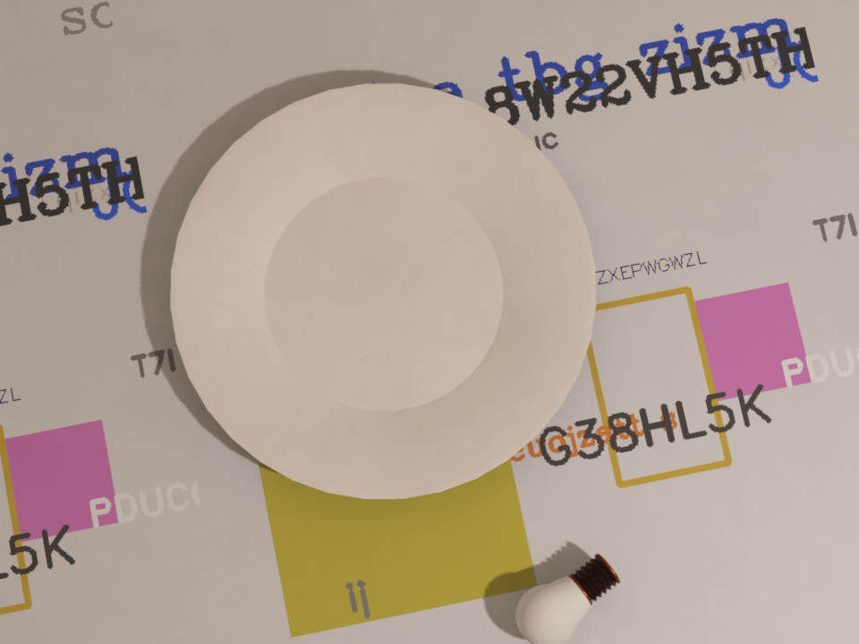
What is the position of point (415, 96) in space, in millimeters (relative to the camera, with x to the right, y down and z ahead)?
(-6, -104, 930)

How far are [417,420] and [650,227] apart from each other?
0.467 ft

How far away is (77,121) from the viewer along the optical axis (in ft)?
3.092

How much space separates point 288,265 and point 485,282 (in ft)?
0.298

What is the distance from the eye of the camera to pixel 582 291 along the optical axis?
2.994ft

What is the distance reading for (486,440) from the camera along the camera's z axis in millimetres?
900

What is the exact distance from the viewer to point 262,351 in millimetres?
915

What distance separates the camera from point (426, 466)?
0.898 metres

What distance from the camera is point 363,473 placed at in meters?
0.897

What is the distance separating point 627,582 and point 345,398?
0.498 ft

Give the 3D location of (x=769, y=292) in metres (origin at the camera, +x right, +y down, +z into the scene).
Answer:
(0.157, -0.013, 0.929)

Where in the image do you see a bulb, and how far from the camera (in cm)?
(563,603), 87.5 cm

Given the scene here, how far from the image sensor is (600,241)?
3.062ft

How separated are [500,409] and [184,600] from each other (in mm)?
165

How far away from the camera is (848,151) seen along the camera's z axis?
0.943 metres
